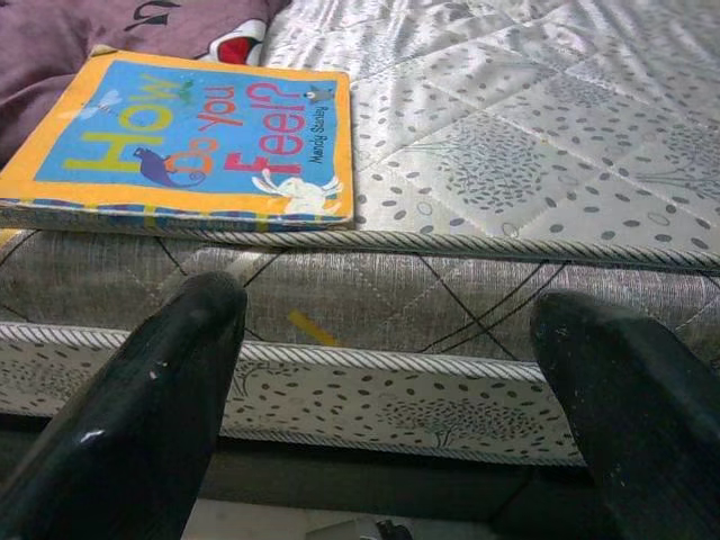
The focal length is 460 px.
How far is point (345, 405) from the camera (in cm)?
30.4
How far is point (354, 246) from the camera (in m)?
0.241
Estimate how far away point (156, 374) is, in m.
0.063
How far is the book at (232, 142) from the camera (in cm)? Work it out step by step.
Physical span ≈ 18.6 cm
Endpoints: (36, 128), (351, 151)
Span in the image = √((351 − 36)² + (151 − 128)²) = 316 px
Distance from the camera = focal length × physical span / span in the image = 460 × 18.6 / 316 = 27.1 cm
